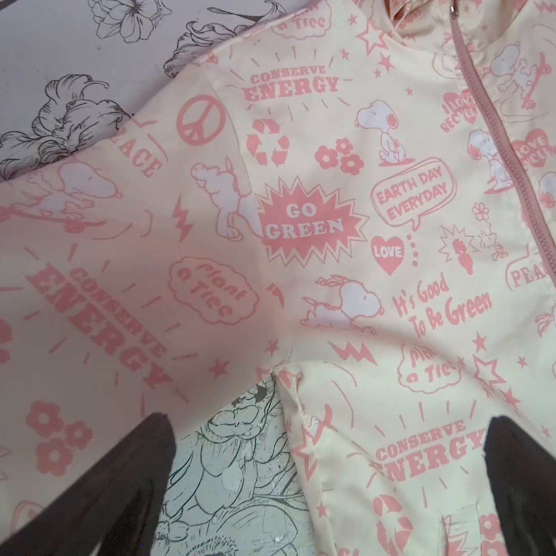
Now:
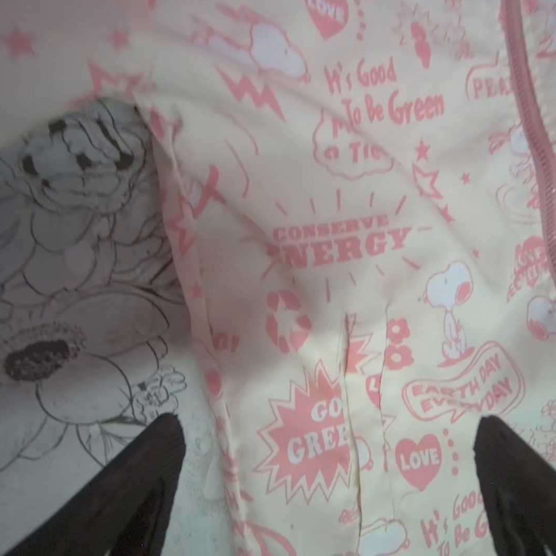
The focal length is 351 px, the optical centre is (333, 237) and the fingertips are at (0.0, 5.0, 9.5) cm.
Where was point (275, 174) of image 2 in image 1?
[371, 400]
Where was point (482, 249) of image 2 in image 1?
[550, 425]
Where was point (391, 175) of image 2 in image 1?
[461, 385]
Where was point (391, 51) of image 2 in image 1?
[440, 267]
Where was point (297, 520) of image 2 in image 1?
out of view
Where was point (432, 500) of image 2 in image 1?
out of view
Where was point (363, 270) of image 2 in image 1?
[451, 474]
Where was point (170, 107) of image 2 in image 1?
[295, 366]
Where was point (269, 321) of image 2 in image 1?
[379, 528]
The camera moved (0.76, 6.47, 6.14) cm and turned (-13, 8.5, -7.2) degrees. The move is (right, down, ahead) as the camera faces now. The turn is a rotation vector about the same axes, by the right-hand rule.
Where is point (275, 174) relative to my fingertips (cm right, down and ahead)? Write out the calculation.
Match in image 1: (371, 400)
Lens distortion: small, but non-square pixels can throw off triangulation
Estimated depth ≈ 14.9 cm
Right of the camera ≈ -2.5 cm
Down from the camera ≈ -2.5 cm
Offset = (right, down, depth) - fingertips = (-2.5, -2.5, 14.9) - (0.0, 5.0, 9.5) = (-2.5, -7.5, 5.4) cm
Between the fingers? no
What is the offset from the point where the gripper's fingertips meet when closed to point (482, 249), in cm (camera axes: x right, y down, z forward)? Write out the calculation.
Match in image 1: (550, 425)
Lens distortion: small, but non-square pixels can throw off triangulation
Estimated depth ≈ 19.8 cm
Right of the camera = (x - centre x) * depth / focal length = (482 - 333) * 19.8 / 351 = 8.4 cm
Down from the camera = (y - centre y) * depth / focal length = (249 - 237) * 19.8 / 351 = 0.7 cm
Offset = (right, down, depth) - fingertips = (8.4, 0.7, 19.8) - (0.0, 5.0, 9.5) = (8.4, -4.3, 10.3) cm
Between the fingers? no
